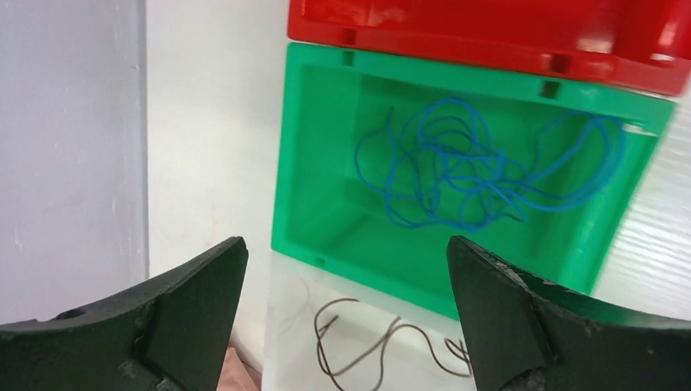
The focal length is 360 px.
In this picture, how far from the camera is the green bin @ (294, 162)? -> 19.8 centimetres
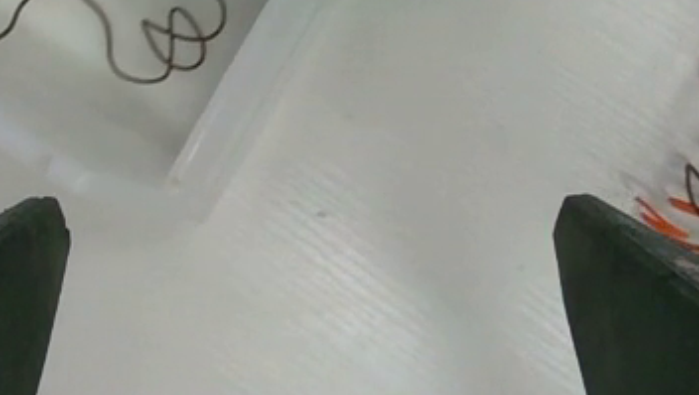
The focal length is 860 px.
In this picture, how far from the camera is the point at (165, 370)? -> 38.7 centimetres
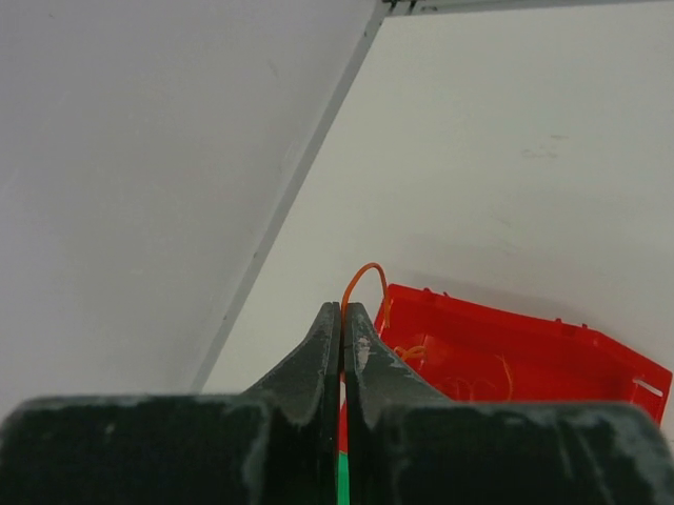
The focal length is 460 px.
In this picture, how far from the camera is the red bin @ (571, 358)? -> 28.9 centimetres
